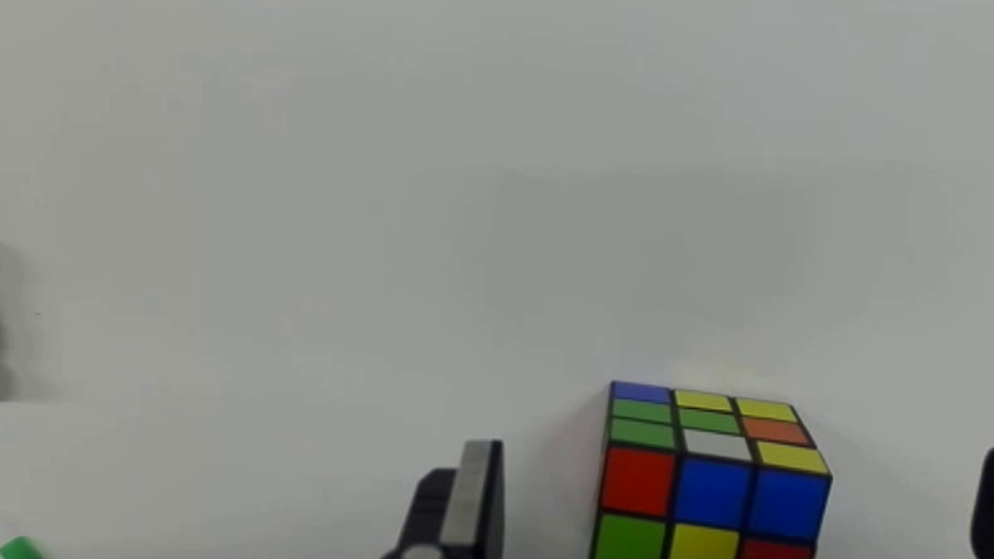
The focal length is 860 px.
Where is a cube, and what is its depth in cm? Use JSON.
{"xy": [717, 475], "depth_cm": 20.4}
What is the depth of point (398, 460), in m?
0.268
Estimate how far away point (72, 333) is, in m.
0.264
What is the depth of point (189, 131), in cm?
24.3
